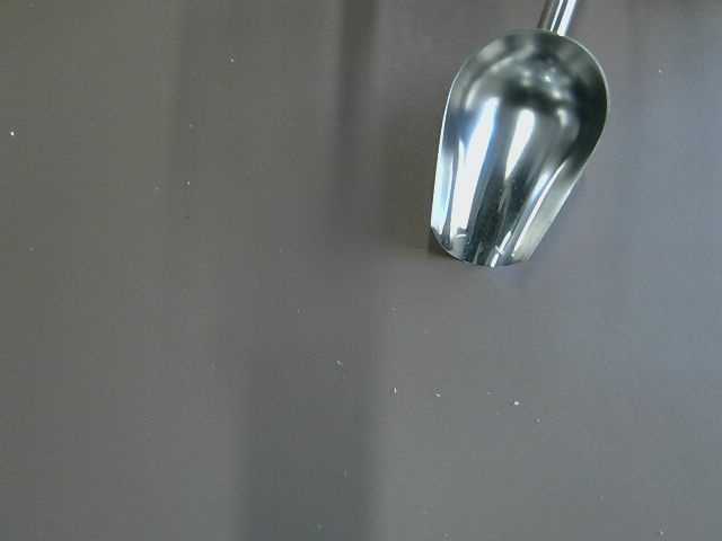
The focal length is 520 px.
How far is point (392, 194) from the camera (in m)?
0.363
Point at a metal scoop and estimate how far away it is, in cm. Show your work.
Location: (527, 104)
Endpoints: (449, 95), (584, 163)
Size in pixels = sqrt((584 - 449)^2 + (163 - 95)^2) = 151 px
Actual size ≈ 9.4 cm
Distance = focal length * actual size / size in pixels = 520 * 9.4 / 151 = 32.4 cm
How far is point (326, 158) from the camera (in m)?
0.369
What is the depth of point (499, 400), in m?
0.348
